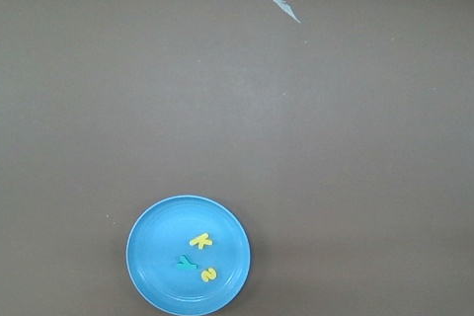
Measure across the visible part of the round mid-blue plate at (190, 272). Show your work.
Real size ≈ 19.8 cm
Edge pixels: (126, 256), (250, 256)
Size in the image = 250 - 126 = 124 px
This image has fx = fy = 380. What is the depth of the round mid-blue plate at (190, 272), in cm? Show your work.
Depth = focal length · real size / size in the image = 380 · 19.8 / 124 = 60.7 cm
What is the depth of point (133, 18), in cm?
58.8
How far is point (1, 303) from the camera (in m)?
0.65
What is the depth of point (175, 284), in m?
0.63
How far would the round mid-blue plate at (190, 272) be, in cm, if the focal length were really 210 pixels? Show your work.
Depth = focal length · real size / size in the image = 210 · 19.8 / 124 = 33.5 cm
